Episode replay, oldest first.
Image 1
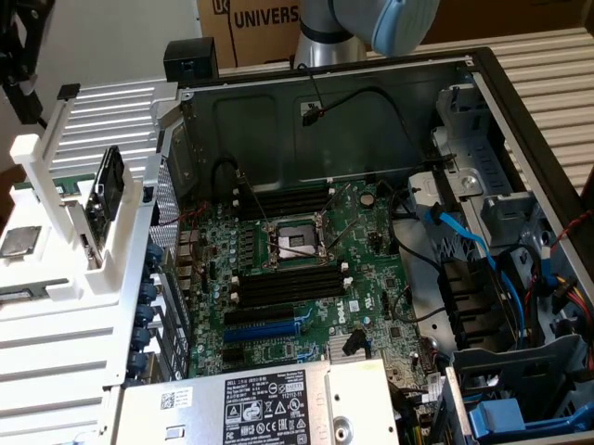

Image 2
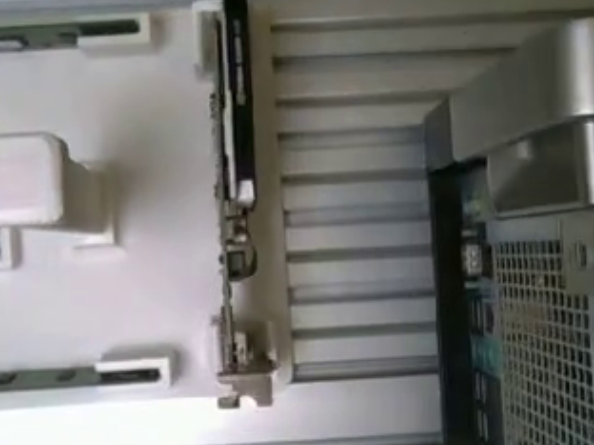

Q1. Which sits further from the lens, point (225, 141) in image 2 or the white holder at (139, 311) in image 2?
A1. Probably the white holder at (139, 311) in image 2.

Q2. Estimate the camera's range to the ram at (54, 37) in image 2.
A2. It's about 362 millimetres away.

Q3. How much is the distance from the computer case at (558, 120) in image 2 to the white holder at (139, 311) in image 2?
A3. Around 223 millimetres, point to point.

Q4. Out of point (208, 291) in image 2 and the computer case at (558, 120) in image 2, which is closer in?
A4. The computer case at (558, 120) in image 2 is closer to the camera.

